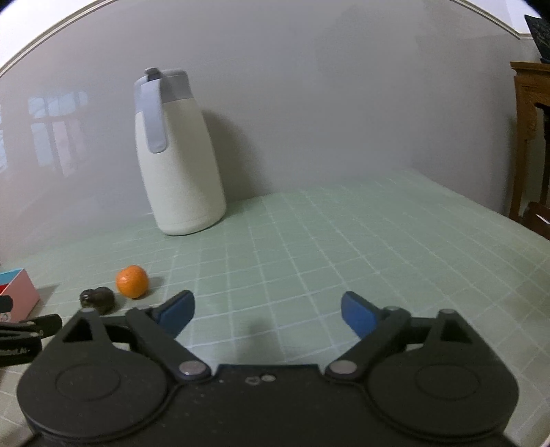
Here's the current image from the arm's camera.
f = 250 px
Say the depth of point (183, 235).
1: 7.6 centimetres 2: 13.2 centimetres 3: 39.3 centimetres 4: 22.8 centimetres
Answer:
3: 39.3 centimetres
I want the one farther from the camera, point (362, 59) or point (367, 257).
1: point (362, 59) 2: point (367, 257)
Answer:
1: point (362, 59)
Depth reading at point (67, 253)?
1: 41.9 centimetres 2: 28.1 centimetres
Answer:
1: 41.9 centimetres
How much distance lies between point (67, 253) and point (91, 293), point to point?
1: 30.9 centimetres 2: 15.1 centimetres 3: 7.4 centimetres
Answer:
1: 30.9 centimetres
From the camera's point of view, how much farther is point (454, 141) than point (91, 293)?
1: 29.0 centimetres 2: 55.3 centimetres 3: 15.2 centimetres
Answer:
1: 29.0 centimetres
I'd like the distance from the camera to point (264, 104).
1: 77.0 centimetres 2: 14.3 centimetres 3: 25.0 centimetres 4: 43.9 centimetres
Answer:
4: 43.9 centimetres
Quick check: how far is point (264, 104) from point (367, 257)?
1: 24.4 centimetres 2: 17.4 centimetres 3: 34.3 centimetres
Answer:
3: 34.3 centimetres
